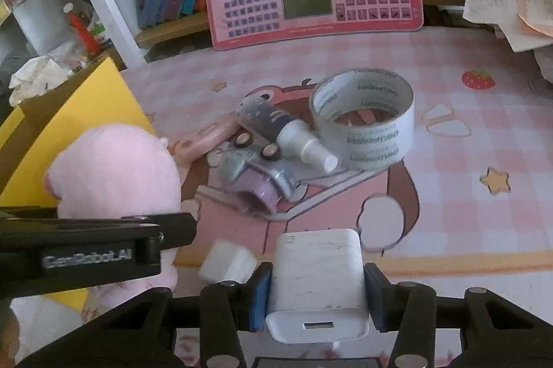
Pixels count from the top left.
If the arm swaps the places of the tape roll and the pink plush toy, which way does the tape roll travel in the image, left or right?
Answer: left
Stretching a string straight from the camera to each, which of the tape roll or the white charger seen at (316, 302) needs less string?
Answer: the white charger
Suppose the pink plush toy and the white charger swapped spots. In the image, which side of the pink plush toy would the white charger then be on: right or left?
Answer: left
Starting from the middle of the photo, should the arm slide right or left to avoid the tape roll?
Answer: left
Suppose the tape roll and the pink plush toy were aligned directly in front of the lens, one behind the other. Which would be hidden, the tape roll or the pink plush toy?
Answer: the tape roll
